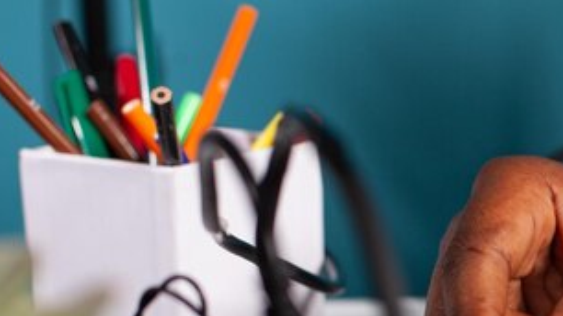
Is the surface at 94,8 at less than 2 m from the camera?
=> Yes
Is the orange pen @ 221,78 at less than 1 m from the camera?
=> Yes
Is the pencil holder at less than 2 m from the camera?
=> Yes
Is the surface at 368,26 at less than 2 m from the camera?
=> Yes
